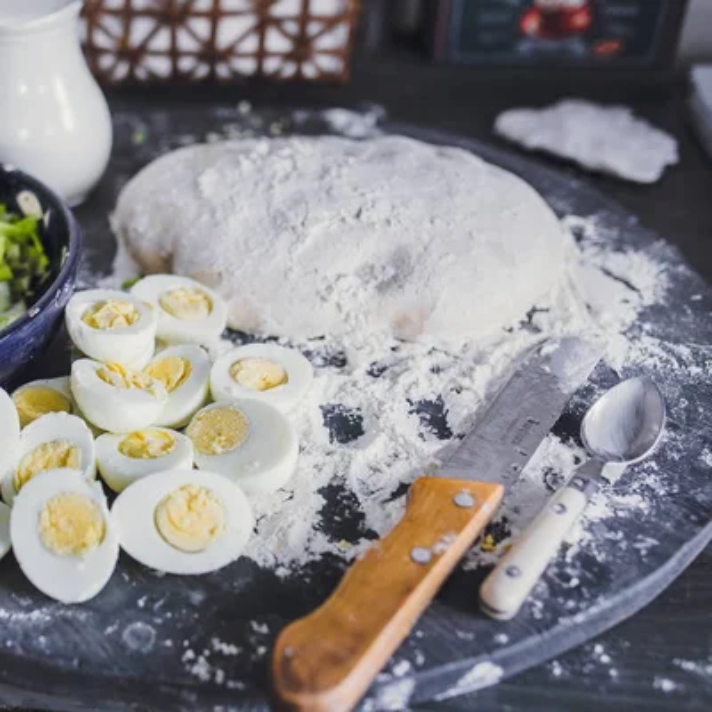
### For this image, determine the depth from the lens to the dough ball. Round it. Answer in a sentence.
I'd say 28 inches.

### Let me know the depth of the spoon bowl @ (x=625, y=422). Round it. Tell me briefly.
Maybe 25 inches.

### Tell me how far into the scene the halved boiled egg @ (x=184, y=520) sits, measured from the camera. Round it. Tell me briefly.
Depth: 23 inches.

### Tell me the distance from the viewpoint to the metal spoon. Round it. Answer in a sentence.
The camera is 24 inches from the metal spoon.

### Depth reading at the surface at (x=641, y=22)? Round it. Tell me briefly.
Depth: 35 inches.

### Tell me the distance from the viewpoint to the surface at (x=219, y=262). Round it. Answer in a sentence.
The surface at (x=219, y=262) sits about 28 inches away.

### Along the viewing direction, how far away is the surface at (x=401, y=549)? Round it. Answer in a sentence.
It's about 22 inches away.

